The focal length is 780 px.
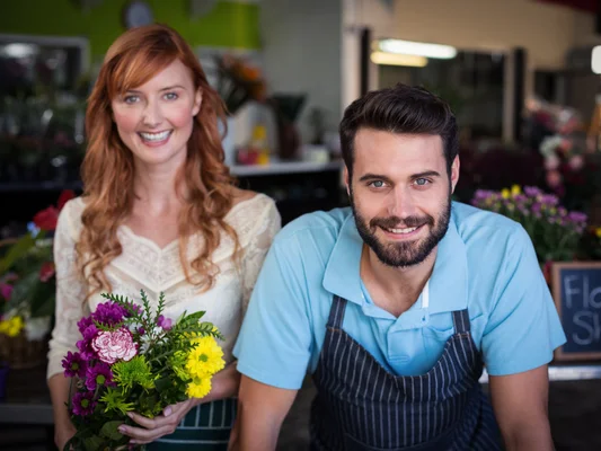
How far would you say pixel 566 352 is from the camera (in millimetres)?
2154

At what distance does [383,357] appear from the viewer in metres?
1.73

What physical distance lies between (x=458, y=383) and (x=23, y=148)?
4043 millimetres

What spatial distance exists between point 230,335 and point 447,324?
562mm

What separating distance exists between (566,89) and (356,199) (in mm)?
12250

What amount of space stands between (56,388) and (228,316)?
456 mm

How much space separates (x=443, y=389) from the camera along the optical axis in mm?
1719

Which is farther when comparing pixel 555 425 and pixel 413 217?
pixel 555 425

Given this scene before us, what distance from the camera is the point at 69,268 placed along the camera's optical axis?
203cm

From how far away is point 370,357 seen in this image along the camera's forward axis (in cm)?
169

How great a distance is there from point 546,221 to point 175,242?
3.62 feet

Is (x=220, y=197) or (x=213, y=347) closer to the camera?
(x=213, y=347)

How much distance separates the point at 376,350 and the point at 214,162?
2.24ft

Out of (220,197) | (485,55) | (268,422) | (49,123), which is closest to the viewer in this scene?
(268,422)

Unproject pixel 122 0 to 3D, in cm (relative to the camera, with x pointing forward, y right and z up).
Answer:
(886, -202, 255)

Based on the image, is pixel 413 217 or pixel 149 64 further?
pixel 149 64

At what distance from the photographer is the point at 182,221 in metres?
2.01

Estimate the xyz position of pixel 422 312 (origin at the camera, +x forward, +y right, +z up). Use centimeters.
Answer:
(168, 26, -19)

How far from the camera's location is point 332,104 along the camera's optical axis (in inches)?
359

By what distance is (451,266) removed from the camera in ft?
5.60

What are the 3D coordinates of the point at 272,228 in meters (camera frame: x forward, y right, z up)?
(1.98, -0.07, -0.01)

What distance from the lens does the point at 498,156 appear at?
12.1 feet

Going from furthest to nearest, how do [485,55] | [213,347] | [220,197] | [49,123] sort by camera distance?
[485,55] → [49,123] → [220,197] → [213,347]
